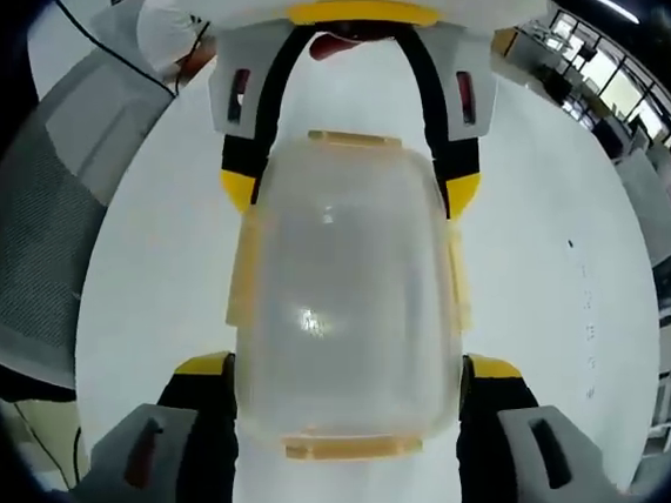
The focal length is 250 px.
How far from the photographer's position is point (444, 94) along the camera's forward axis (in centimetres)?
8.0

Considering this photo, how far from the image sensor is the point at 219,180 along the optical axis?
0.718 feet

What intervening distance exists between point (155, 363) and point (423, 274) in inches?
8.69

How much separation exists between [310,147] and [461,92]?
0.123m

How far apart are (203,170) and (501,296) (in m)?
0.318

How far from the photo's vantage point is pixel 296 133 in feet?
0.814

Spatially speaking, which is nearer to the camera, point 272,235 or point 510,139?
point 272,235

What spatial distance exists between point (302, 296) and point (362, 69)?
1.214ft

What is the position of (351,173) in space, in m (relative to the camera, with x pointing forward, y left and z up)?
(0.181, -0.012, 0.059)

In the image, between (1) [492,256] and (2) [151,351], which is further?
(1) [492,256]

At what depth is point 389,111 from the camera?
27.8cm

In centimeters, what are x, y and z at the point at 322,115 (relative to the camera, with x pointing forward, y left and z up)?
(26.3, 1.6, 16.0)

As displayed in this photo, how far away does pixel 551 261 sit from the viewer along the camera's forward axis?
0.212 meters

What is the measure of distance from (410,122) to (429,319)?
0.796ft

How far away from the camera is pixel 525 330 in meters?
0.180

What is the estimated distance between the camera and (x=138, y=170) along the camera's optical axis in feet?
0.724

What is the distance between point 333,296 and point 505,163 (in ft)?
0.973

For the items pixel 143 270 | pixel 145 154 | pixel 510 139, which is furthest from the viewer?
pixel 510 139

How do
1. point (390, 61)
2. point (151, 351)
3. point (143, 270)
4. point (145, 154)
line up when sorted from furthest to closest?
1. point (390, 61)
2. point (145, 154)
3. point (143, 270)
4. point (151, 351)

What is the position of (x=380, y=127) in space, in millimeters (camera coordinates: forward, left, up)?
(262, -51, 145)

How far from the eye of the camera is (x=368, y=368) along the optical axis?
0.444 feet

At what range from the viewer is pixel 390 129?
0.262 meters

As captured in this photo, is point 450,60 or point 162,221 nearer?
point 450,60
